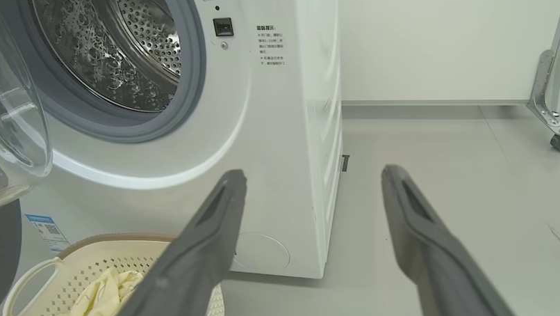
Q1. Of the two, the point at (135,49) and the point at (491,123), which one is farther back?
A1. That's the point at (491,123).

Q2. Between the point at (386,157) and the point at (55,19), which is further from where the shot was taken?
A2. Probably the point at (386,157).

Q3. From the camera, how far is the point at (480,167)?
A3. Estimated at 0.837 m.

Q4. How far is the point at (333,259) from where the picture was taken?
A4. Somewhere near 0.666 m.

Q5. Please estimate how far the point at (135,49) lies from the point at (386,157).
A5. That's roughly 0.662 m.

